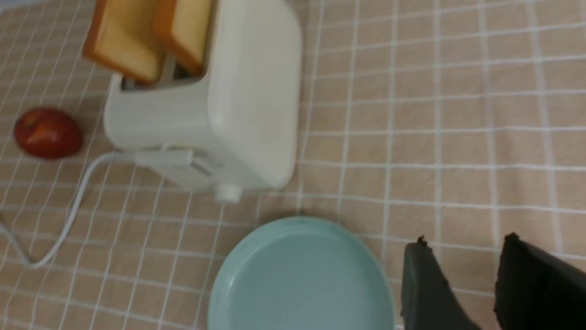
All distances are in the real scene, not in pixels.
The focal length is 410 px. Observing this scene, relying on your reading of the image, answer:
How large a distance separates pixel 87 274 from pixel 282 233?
0.27 meters

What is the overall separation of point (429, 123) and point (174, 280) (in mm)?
336

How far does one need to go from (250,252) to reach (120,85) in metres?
0.21

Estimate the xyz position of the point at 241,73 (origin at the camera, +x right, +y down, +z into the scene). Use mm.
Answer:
(-54, -89, 372)

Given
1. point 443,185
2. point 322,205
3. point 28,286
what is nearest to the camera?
point 443,185

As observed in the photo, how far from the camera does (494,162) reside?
1.312ft

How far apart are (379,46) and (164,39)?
0.910 feet

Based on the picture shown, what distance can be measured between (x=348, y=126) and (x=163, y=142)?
0.702ft

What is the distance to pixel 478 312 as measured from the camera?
35.4cm

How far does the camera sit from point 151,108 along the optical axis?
34.0 cm

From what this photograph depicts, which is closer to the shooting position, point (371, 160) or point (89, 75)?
point (371, 160)

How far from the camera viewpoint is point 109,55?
0.33 m

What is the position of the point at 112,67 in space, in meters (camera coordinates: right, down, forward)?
(-0.153, -0.086, 0.339)

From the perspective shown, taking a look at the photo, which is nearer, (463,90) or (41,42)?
(463,90)

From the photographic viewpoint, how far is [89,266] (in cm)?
53.6

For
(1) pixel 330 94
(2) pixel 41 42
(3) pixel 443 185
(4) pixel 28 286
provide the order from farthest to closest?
1. (2) pixel 41 42
2. (4) pixel 28 286
3. (1) pixel 330 94
4. (3) pixel 443 185

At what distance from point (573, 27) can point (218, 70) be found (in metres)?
0.36

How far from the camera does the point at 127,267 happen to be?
513mm

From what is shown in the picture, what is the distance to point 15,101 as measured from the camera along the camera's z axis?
2.457ft

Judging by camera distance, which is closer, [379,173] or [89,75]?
[379,173]

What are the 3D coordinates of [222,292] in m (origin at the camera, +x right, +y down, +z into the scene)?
(-0.083, 0.125, 0.435)

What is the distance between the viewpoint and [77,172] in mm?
611

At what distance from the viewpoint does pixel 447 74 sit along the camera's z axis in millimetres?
458
